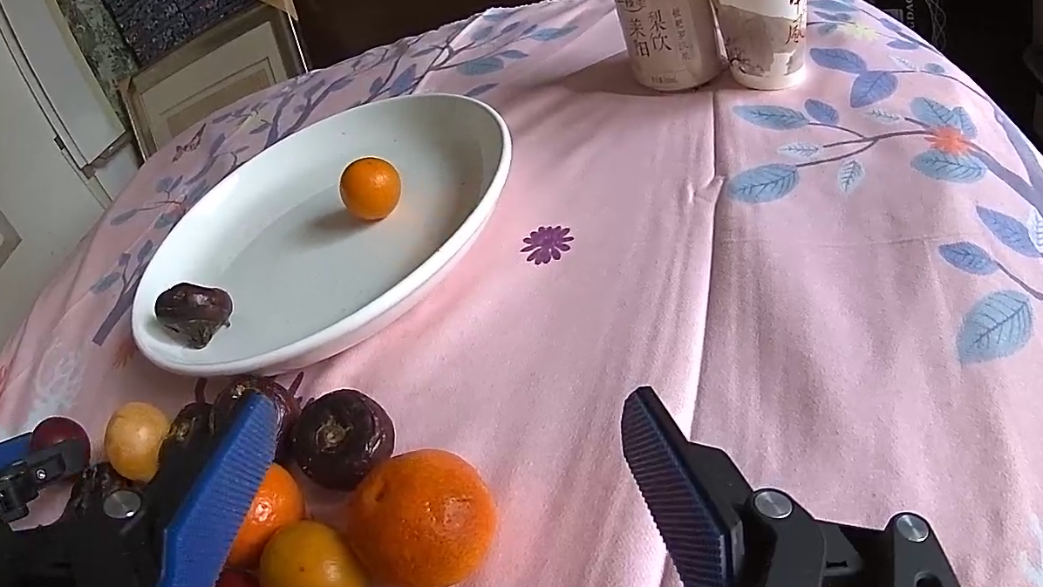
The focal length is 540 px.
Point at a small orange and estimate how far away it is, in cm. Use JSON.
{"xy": [367, 181], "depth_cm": 31.1}
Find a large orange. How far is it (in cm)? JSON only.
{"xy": [420, 523], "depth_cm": 13.7}
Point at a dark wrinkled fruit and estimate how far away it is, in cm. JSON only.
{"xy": [343, 433], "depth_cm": 19.3}
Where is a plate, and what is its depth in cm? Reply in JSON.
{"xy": [314, 279], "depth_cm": 30.1}
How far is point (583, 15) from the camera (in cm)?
47.5
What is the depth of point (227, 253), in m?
0.36
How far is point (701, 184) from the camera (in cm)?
24.6
